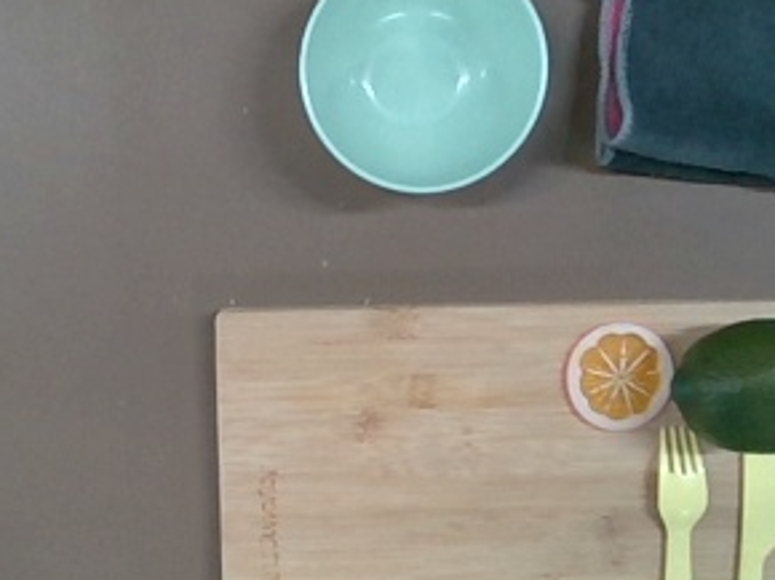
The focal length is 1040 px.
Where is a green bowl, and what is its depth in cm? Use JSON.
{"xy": [420, 52], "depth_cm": 53.8}
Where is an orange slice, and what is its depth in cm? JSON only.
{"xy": [624, 364], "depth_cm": 54.5}
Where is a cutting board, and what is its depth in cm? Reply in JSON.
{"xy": [420, 498], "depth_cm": 56.1}
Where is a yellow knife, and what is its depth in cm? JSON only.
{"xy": [760, 479], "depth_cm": 55.0}
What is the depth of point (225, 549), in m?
0.570
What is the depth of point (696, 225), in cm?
55.5
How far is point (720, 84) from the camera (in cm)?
52.5
